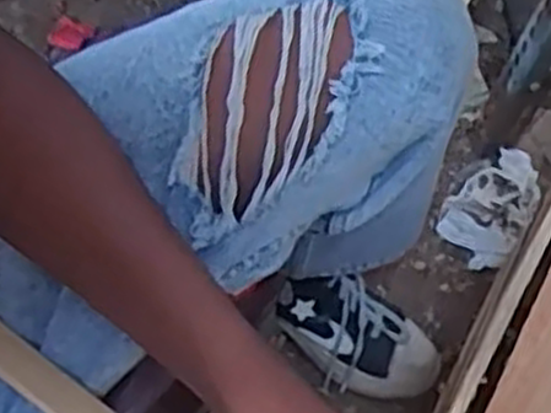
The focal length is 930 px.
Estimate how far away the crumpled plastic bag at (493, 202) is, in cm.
99.2
